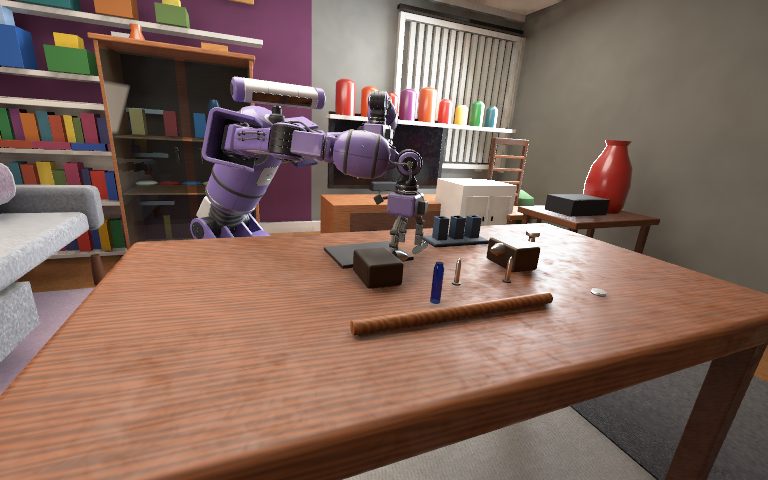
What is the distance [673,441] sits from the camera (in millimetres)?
1419

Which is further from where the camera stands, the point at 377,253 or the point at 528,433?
the point at 528,433

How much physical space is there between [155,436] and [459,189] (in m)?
2.918

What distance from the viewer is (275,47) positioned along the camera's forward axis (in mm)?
3448

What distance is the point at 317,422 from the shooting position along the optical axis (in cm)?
41.9

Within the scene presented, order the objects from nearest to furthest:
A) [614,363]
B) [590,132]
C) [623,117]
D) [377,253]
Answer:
[614,363], [377,253], [623,117], [590,132]

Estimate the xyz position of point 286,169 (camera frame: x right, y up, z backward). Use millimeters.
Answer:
(-1086, 786, -3832)

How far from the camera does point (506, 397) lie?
0.498 meters

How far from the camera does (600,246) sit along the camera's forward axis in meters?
1.256

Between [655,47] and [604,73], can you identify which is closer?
[655,47]

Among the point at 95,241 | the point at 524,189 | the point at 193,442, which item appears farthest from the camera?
the point at 524,189

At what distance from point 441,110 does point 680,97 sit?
2095mm

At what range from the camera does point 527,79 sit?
14.187ft

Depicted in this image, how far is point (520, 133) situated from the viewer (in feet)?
14.697

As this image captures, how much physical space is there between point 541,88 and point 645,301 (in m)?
4.058

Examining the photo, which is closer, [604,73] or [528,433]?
[528,433]

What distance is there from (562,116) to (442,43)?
160.4 cm

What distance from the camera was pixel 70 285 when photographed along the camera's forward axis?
2434mm

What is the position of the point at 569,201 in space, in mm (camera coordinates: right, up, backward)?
(1335, 277, -2474)

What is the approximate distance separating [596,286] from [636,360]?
0.315 m

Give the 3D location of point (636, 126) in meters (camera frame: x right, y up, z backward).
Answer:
(2.327, 1.046, -3.169)

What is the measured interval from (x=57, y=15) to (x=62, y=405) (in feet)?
11.911

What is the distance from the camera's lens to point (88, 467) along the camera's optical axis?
348mm
